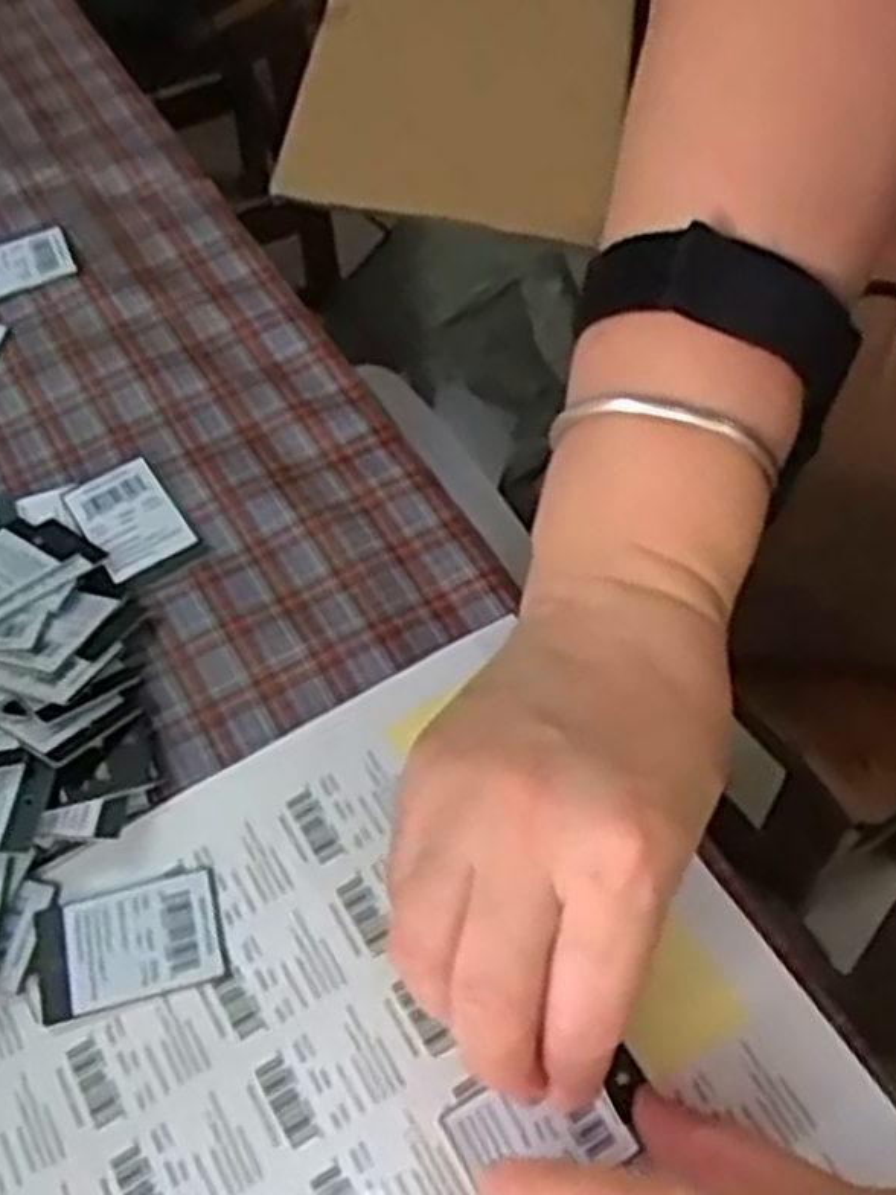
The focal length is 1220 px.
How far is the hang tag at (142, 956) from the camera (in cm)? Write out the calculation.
Endpoints: (31, 971), (220, 920)
True size ~ 5.2 cm
Size in the image = sqrt((220 - 31)**2 + (971 - 920)**2) = 196 px
Depth = focal length * true size / size in the image = 1220 * 5.2 / 196 = 32.4 cm
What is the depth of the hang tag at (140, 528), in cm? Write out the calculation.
Endpoints: (100, 475), (160, 565)
True size ~ 3.6 cm
Size in the image = sqrt((160 - 100)**2 + (565 - 475)**2) = 108 px
Depth = focal length * true size / size in the image = 1220 * 3.6 / 108 = 40.7 cm
